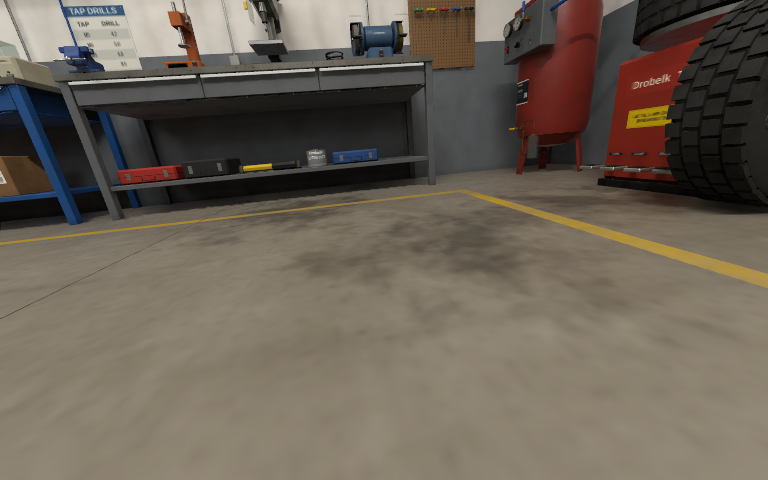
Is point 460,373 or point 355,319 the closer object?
point 460,373

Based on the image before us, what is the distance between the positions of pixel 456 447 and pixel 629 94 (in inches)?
70.61

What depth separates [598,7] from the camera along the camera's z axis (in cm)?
183.9

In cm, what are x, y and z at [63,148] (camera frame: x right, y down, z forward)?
(-262.2, -74.8, 228.6)

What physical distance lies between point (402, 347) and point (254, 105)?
228.3 centimetres

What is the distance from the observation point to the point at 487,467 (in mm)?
266

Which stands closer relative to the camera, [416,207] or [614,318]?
[614,318]

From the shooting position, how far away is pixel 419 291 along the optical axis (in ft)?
1.972

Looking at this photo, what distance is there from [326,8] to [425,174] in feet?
5.284

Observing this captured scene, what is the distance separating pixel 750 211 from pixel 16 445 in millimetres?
1765

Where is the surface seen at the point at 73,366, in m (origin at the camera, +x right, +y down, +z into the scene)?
(-0.515, 0.210, 0.463)

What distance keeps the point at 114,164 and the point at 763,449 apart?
3.485m

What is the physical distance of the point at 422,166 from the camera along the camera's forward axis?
2785mm

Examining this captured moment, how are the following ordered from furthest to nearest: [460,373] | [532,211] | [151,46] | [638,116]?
[151,46] → [638,116] → [532,211] → [460,373]

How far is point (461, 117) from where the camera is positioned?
2706 millimetres

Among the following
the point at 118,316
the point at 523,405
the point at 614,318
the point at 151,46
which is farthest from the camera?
the point at 151,46

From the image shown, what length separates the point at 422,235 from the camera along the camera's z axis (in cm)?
97.6

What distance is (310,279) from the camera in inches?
27.91

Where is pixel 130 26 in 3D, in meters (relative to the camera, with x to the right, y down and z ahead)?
(-1.932, -1.628, 2.131)

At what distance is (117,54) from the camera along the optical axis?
2164mm

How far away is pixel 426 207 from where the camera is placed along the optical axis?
4.637ft

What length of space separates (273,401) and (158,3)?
10.131 ft
